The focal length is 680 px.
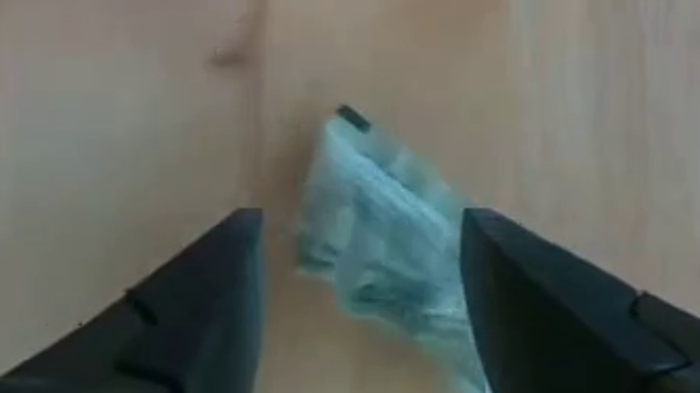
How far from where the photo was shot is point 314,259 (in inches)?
4.62

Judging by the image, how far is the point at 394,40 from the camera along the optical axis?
0.12m

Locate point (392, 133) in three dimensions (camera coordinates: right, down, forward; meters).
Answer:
(0.007, -0.011, 0.120)

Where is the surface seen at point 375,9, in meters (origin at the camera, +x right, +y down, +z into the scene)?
(0.004, -0.033, 0.119)

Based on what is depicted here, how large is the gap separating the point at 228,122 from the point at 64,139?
27 millimetres

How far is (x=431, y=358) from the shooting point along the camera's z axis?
0.402ft

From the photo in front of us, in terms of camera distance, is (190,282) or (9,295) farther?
(9,295)

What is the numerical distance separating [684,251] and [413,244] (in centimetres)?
5.3

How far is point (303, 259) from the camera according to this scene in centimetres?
11.8

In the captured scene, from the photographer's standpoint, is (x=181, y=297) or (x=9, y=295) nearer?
(x=181, y=297)

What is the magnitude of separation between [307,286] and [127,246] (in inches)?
1.22

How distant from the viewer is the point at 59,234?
11.2 cm

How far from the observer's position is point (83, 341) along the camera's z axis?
2.58 inches

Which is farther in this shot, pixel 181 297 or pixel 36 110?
pixel 36 110

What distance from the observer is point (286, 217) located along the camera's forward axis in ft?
0.39

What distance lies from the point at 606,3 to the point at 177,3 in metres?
0.08

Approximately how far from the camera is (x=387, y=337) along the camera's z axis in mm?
121

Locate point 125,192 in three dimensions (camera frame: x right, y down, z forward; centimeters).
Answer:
(-3.8, -0.1, 11.3)

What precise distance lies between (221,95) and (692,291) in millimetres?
92

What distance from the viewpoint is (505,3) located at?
0.12 metres

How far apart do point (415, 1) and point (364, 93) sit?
1.9 cm
